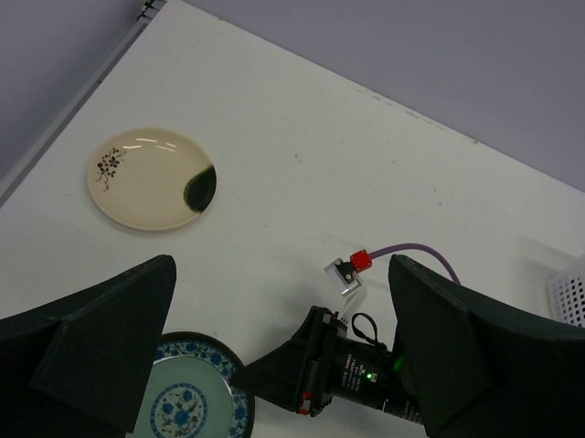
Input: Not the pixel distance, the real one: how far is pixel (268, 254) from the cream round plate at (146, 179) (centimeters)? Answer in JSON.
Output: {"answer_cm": 17.8}
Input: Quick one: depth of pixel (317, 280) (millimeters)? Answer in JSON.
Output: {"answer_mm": 464}
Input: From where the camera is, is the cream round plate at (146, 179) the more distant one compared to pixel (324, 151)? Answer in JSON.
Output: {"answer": false}
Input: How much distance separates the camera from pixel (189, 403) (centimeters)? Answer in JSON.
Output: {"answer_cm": 35.3}
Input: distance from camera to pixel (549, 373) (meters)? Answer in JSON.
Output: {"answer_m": 0.056}
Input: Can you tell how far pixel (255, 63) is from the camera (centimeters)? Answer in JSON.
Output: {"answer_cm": 60.7}
